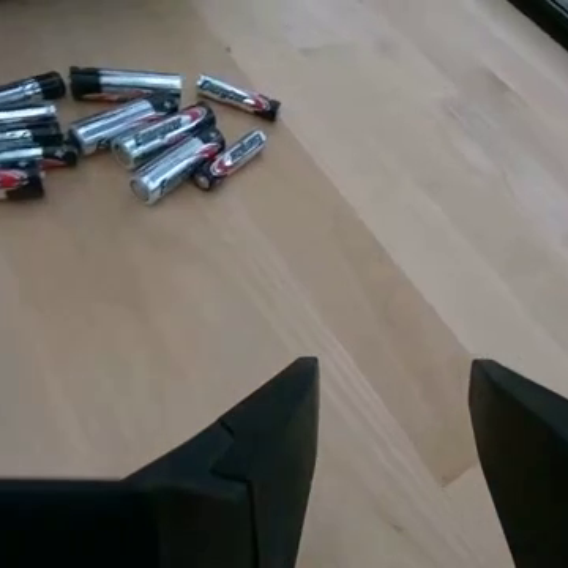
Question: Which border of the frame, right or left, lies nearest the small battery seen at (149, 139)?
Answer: Left.

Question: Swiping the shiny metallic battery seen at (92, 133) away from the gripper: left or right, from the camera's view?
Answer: Left.

